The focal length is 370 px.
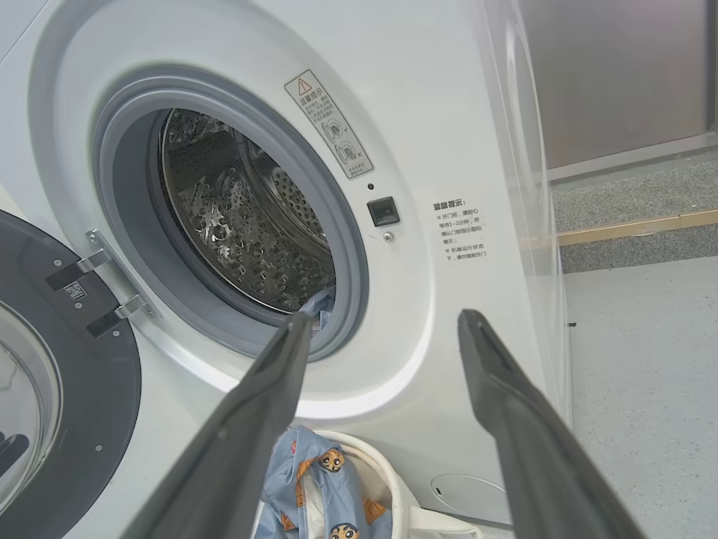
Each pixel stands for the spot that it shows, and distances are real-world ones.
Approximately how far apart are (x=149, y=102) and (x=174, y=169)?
211 mm

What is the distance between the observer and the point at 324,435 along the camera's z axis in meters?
0.490

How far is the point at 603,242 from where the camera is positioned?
2.731ft

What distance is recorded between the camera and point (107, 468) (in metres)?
0.505

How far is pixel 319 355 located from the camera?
0.446 m

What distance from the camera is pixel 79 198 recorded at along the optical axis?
0.464 m

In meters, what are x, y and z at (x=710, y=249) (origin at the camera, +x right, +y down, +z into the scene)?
(0.797, -0.045, 0.761)

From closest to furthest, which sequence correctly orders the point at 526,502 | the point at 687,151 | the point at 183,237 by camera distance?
the point at 526,502 → the point at 183,237 → the point at 687,151

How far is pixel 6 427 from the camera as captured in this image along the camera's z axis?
1.396ft

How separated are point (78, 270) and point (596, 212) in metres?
1.038

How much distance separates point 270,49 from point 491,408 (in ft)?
0.920

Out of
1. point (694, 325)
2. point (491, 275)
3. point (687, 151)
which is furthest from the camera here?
point (687, 151)

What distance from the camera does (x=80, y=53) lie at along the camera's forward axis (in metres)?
0.342

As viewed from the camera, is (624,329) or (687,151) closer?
(624,329)

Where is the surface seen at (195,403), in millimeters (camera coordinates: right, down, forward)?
(-269, 222, 625)

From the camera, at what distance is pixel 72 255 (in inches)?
18.58

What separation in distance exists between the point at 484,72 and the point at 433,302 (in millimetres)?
173

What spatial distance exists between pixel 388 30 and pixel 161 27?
0.640ft

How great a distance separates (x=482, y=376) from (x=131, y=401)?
1.914 ft

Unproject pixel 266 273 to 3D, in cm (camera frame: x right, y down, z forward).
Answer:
(-15.3, 0.7, 62.3)

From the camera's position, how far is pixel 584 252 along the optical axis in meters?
0.859

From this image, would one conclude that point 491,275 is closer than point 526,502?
No
